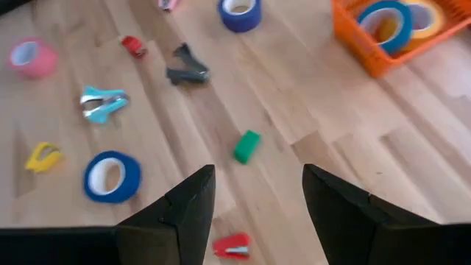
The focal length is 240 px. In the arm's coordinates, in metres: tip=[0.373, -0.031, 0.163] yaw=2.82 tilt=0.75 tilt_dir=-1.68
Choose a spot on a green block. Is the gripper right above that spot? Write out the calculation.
Green block: pixel (248, 146)
Going straight down, the gripper lands at: (280, 203)
Offset right in the image ≈ -0.031 m
Offset up in the image ≈ 0.062 m
Image right, in the arm's axes = (cos(yaw), sin(yaw)) = (cos(2.82), sin(2.82)) = (-0.949, 0.316)
Image up, in the arm's axes = (-sin(yaw), cos(yaw)) = (-0.316, -0.949)
Move = offset right × image right + offset up × image up = -0.031 × (-0.949, 0.316) + 0.062 × (-0.316, -0.949) = (0.010, -0.069) m
New position = tip + move = (0.373, -0.031) + (0.010, -0.069) = (0.383, -0.100) m
Length of the move = √(0.010² + (-0.069)²) = 0.070 m
Lined up (within 0.02 m)? 0.070 ≥ 0.02, so no
